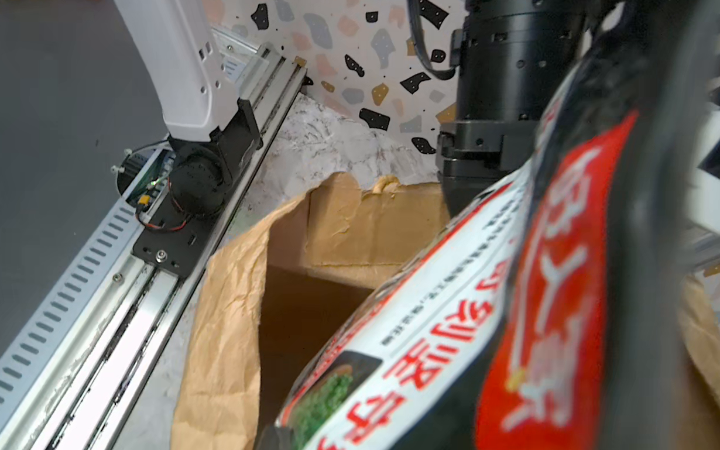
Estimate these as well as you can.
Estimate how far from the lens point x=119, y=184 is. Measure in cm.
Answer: About 43.9 centimetres.
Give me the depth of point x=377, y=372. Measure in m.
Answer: Roughly 0.089 metres from the viewpoint.
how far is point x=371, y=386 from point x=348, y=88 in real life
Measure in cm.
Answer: ~65.0 centimetres
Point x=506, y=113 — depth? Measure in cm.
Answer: 20.2 centimetres or so.
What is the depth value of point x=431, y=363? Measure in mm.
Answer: About 86 millimetres.
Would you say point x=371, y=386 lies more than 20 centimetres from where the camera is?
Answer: No.
